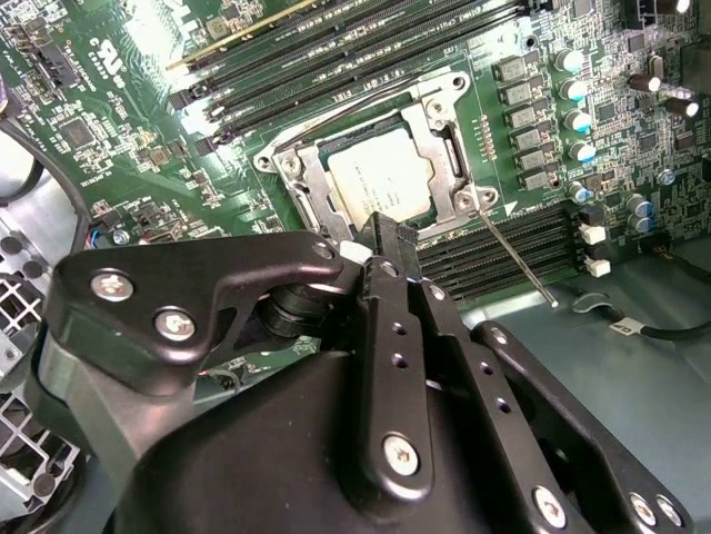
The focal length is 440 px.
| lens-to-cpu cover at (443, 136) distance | 19.9 centimeters. |
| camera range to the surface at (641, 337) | 19.7 centimeters. |
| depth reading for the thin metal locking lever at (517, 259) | 22.1 centimeters. |
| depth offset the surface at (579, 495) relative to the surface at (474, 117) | -10.8 centimeters. |
